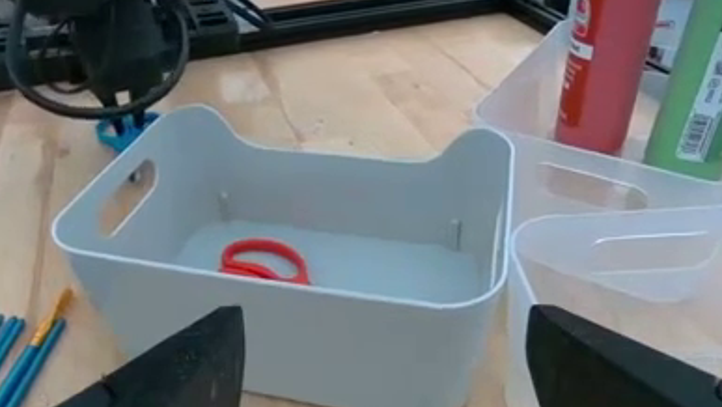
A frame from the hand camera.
### What's the depth to the point at (704, 348)?
30.1 cm

### Say how far the point at (109, 15) is from the point at (717, 247).
33.8 cm

### Tell me how far into the scene the point at (241, 81) sits, measured from the camera.
57.1 cm

### Is it the case that the point at (581, 396) is closer to the camera than the point at (476, 374)?
yes

### How do the point at (109, 15) and the point at (717, 247) compare, which is closer to the camera?
the point at (717, 247)

### dist the point at (476, 374) to the point at (704, 348)?
11.4 cm

